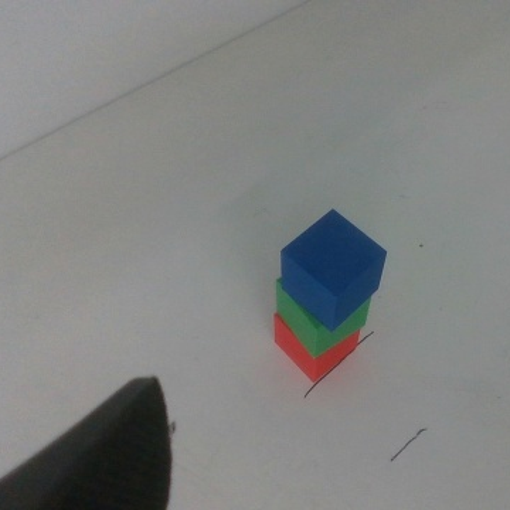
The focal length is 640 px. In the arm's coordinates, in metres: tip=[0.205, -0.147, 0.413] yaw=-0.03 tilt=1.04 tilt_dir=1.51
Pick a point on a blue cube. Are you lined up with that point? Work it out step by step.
Blue cube: pixel (335, 265)
Spot straight below the gripper: below the picture
Gap right in the picture ≈ -0.001 m
Gap up in the picture ≈ 0.199 m
Picture right, in the arm's axes = (cos(yaw), sin(yaw)) = (cos(-0.03), sin(-0.03)) = (1.000, -0.030)
Picture up, in the arm's axes = (-sin(yaw), cos(yaw)) = (0.030, 1.000)
Move = gap right × picture right + gap up × picture up = -0.001 × (1.000, -0.030) + 0.199 × (0.030, 1.000) = (0.005, 0.199) m
Goal = tip + move = (0.205, -0.147) + (0.005, 0.199) = (0.210, 0.052) m
Distance to move = √(0.005² + 0.199²) = 0.199 m
Lined up (within 0.02 m)? 0.199 ≥ 0.02, so no
